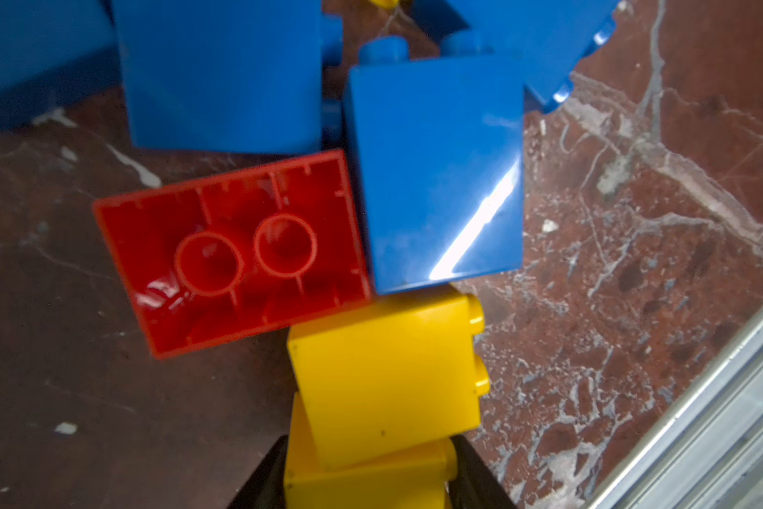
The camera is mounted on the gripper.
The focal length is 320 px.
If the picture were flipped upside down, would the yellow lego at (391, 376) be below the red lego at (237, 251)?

No.

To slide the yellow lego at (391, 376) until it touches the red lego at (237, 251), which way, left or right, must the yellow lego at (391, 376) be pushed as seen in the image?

Left.

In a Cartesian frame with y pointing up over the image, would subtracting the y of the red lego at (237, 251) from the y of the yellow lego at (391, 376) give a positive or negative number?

Negative.

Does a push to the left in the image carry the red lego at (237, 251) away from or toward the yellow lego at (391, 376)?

Away from.

